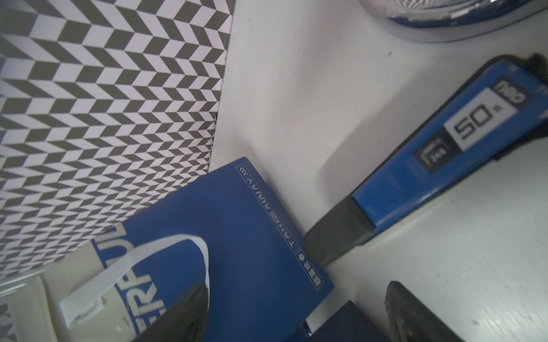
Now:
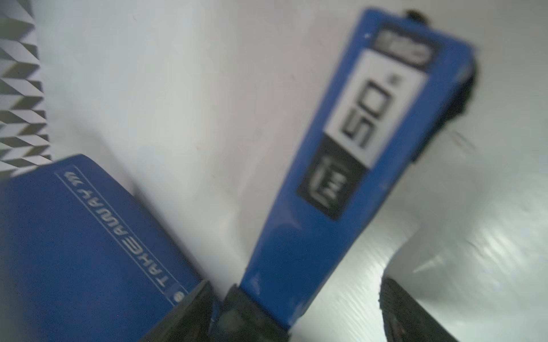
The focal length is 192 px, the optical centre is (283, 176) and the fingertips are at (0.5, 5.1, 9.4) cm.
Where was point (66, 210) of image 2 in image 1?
[239, 189]
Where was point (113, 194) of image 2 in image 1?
[260, 182]
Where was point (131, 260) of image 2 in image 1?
[275, 226]
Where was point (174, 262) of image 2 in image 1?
[296, 233]
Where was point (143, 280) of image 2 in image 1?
[282, 241]
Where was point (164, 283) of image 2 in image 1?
[293, 245]
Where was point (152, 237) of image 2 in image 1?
[281, 214]
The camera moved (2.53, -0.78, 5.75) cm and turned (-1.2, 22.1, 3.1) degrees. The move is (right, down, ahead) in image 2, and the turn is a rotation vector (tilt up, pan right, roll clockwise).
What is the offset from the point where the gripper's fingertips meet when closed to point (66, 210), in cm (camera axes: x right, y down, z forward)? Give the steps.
In image 1: (239, 189)
Lens distortion: small
With the camera's turn undone = (239, 189) rotated by (1.2, -22.1, -3.1) degrees = (150, 192)
Parallax in x = 150 - 66 = 84 px
Pixels from centre = 150 - 283 = -133 px
Depth = (focal length * move right - pixels from centre * move ahead) / parallax = (192 * 2.53 - (-133) * 5.75) / 84 = (485.76 - (-764.75)) / 84 = 1250.51 / 84 = 14.9 cm
Right of the camera ≈ -17.0 cm
Down from the camera ≈ 2.5 cm
Offset = (right, down, depth) - fingertips = (-17.0, 2.5, 14.9) - (0.5, 5.1, 9.4) = (-17.5, -2.6, 5.5) cm
Between the fingers? no
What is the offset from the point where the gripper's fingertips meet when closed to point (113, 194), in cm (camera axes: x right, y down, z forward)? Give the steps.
In image 1: (260, 182)
Lens distortion: small
With the camera's turn undone = (260, 182) rotated by (1.2, -22.1, -3.1) degrees = (177, 182)
Parallax in x = 177 - 113 = 64 px
Pixels from centre = 177 - 283 = -106 px
Depth = (focal length * move right - pixels from centre * move ahead) / parallax = (192 * 2.53 - (-106) * 5.75) / 64 = (485.76 - (-609.5)) / 64 = 1095.26 / 64 = 17.1 cm
Right of the camera ≈ -15.3 cm
Down from the camera ≈ 1.5 cm
Offset = (right, down, depth) - fingertips = (-15.3, 1.5, 17.1) - (0.5, 5.1, 9.4) = (-15.8, -3.6, 7.7) cm
Between the fingers? no
